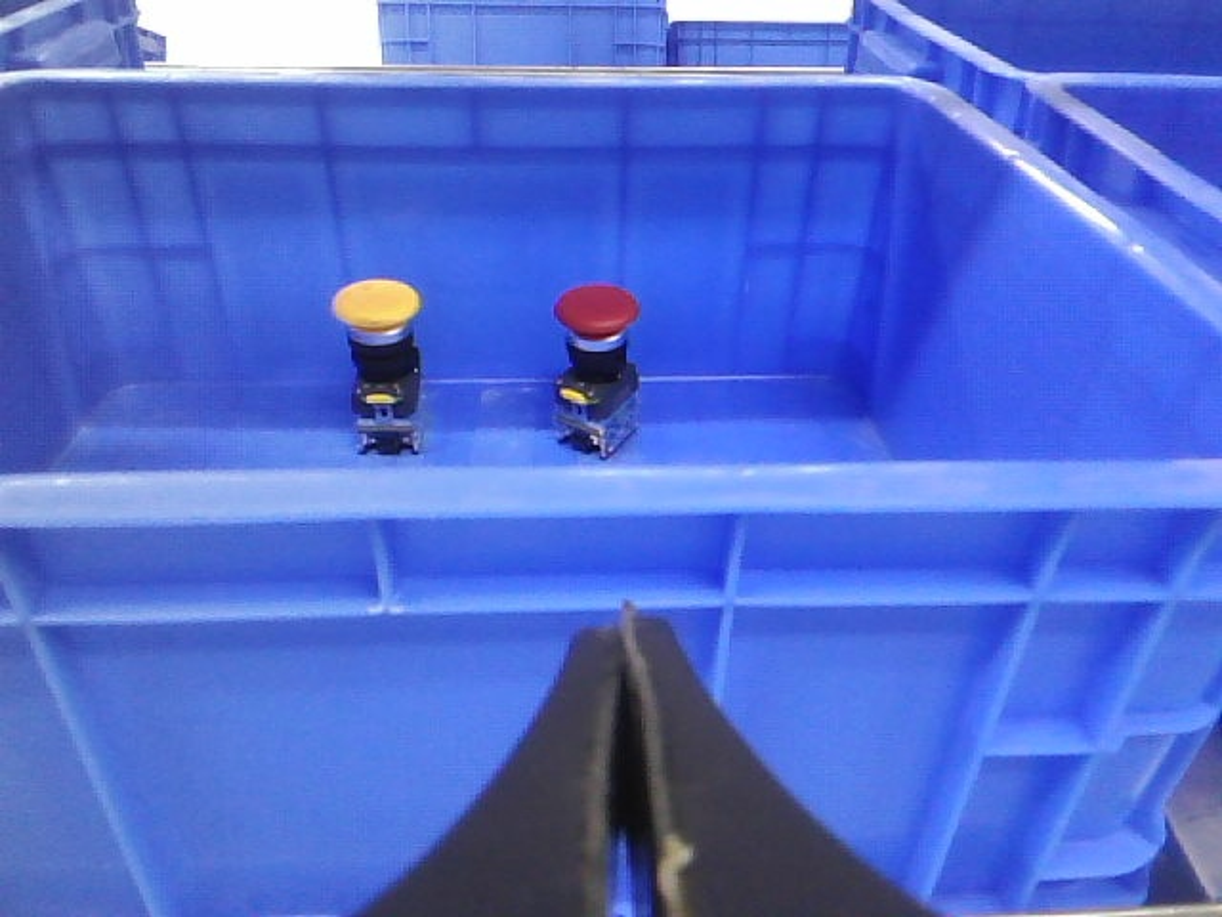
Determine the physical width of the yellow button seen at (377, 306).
3.8 centimeters
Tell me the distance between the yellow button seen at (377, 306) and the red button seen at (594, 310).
9.8 centimeters
